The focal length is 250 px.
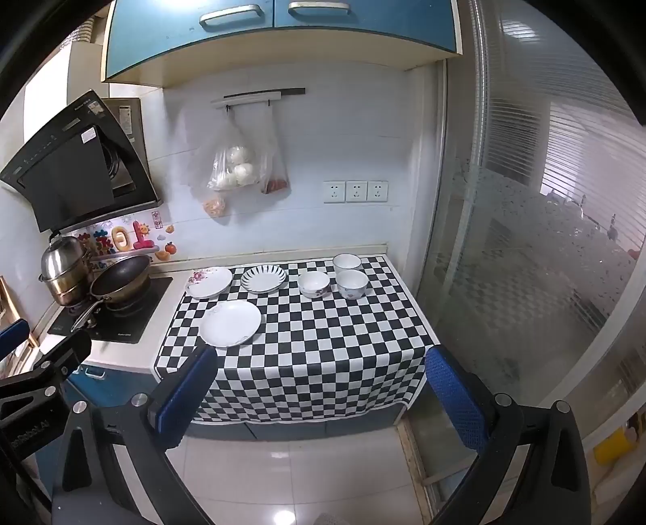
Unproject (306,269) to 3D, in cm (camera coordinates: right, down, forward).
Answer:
(-5.5, -0.7, 97.2)

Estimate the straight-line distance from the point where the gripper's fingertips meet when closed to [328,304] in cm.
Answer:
67.7

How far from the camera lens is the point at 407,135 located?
79.2cm

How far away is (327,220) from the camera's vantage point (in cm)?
96.3

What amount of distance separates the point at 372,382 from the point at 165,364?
60.7 centimetres

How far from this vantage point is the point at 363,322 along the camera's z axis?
28.78 inches

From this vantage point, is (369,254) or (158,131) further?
(369,254)

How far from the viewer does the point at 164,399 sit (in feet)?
0.219

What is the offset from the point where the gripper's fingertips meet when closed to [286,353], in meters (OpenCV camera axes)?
(-0.093, 0.184, 0.508)

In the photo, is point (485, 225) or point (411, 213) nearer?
point (485, 225)

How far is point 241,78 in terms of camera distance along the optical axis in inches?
24.39

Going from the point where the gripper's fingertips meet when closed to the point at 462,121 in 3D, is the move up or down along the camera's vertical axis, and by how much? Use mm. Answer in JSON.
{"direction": "up", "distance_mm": 473}

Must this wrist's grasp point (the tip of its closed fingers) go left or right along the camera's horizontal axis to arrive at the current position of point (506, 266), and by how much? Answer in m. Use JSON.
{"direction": "right", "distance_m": 0.461}

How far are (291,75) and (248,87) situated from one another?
0.486 feet

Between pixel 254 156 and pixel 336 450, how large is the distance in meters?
1.309

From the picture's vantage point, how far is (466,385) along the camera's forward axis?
0.076 m

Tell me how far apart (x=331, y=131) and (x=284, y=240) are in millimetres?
465

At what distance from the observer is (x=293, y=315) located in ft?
2.511

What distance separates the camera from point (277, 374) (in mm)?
603

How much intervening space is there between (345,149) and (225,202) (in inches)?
19.22

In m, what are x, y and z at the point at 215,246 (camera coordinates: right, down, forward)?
(-0.441, -0.103, 0.976)

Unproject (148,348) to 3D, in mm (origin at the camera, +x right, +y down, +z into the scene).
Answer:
(-545, 245, 621)

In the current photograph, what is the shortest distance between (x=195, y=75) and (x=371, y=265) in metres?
0.992

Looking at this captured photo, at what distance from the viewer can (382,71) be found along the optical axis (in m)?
0.645
